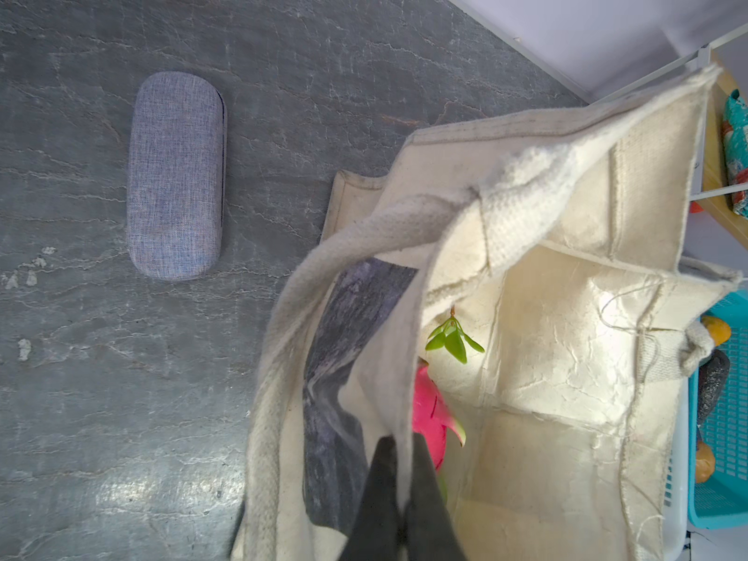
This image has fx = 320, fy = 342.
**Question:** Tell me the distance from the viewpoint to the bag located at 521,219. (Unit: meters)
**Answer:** 0.088m.

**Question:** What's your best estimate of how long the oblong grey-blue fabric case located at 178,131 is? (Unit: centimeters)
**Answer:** 15.8cm.

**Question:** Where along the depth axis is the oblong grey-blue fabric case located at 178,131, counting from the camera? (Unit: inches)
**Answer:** 9.8in.

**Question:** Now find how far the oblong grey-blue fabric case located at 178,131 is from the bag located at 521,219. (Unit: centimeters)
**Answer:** 27.8cm.

